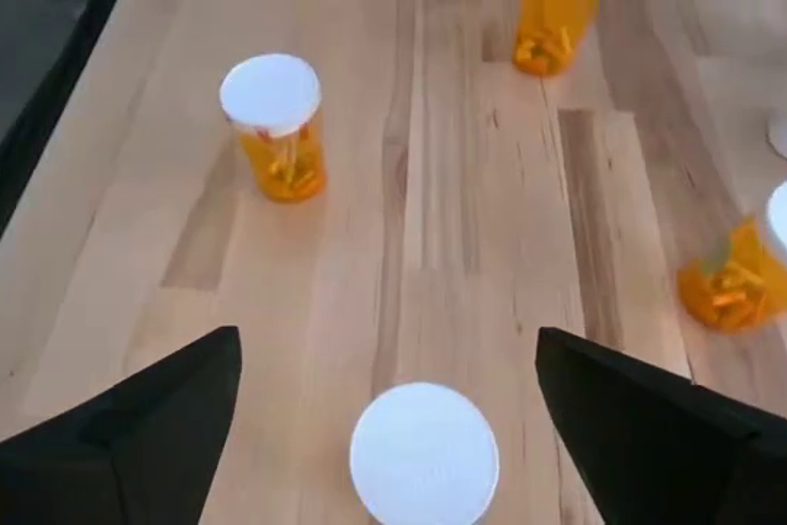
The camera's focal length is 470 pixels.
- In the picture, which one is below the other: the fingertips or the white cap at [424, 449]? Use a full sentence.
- In the picture, the white cap at [424, 449] is below the fingertips.
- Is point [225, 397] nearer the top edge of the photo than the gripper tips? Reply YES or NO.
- NO.
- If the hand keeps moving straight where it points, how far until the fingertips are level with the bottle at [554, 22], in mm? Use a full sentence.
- The fingertips would draw level with the bottle at [554, 22] after a forward move of 202 mm.
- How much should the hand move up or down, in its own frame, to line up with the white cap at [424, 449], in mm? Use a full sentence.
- The up/down move of the end effector in its own frame that lines it up with the white cap at [424, 449] is 48 mm down.
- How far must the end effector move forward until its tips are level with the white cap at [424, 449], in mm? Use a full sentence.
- In the gripper's forward direction, the gap from the tips to the white cap at [424, 449] measures 18 mm.
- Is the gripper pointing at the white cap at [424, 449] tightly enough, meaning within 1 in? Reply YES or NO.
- NO
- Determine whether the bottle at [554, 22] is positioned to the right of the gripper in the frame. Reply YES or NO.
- YES
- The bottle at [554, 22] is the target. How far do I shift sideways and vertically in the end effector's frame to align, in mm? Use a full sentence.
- The sideways and vertical offset from the gripper's axis to the bottle at [554, 22] is 104 mm right and 89 mm up.
